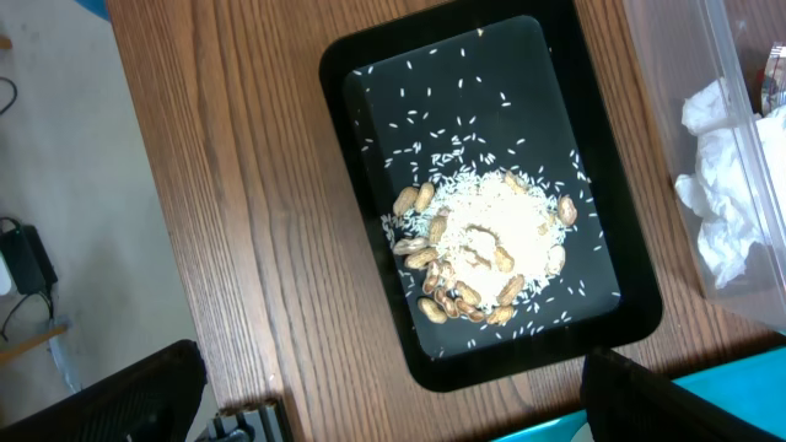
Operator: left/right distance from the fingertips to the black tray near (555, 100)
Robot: It's 12.8 centimetres right.
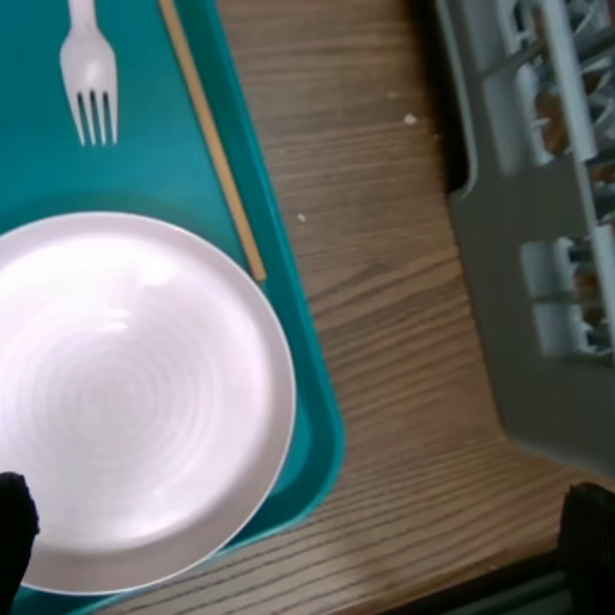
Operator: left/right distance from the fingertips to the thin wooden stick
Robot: It's 6.4 centimetres left.
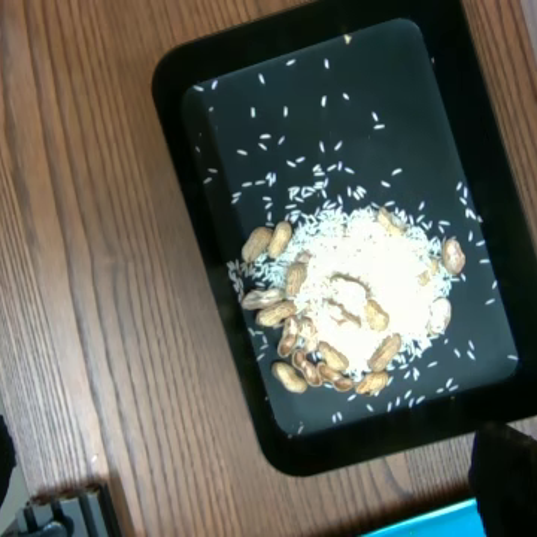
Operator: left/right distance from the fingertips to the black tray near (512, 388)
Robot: It's 17.6 centimetres right.
